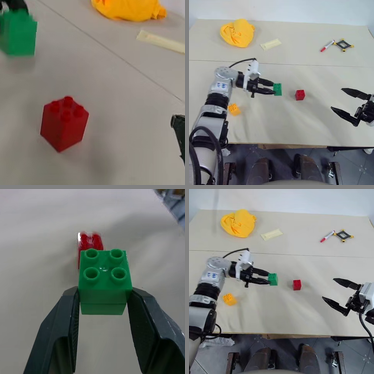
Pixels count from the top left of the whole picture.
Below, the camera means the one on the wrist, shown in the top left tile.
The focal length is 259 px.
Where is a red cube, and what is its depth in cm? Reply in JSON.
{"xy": [63, 122], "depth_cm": 23.0}
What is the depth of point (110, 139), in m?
0.275
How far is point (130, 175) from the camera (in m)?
0.240
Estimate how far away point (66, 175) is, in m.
0.228
